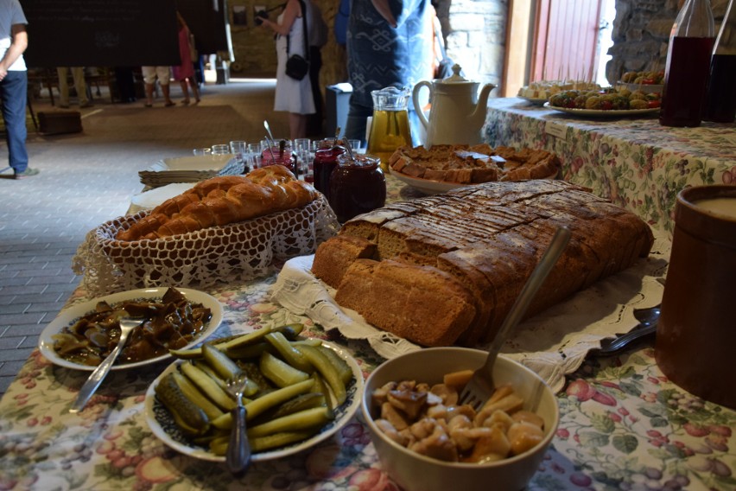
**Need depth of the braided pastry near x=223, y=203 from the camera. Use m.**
1.054 meters

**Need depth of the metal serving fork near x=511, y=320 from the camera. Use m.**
0.725 meters

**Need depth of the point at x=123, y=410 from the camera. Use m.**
0.776 meters

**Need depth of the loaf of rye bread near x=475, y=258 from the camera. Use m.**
0.895 meters

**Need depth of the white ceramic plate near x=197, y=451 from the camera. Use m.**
0.682 meters

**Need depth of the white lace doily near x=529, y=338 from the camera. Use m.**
0.872 meters

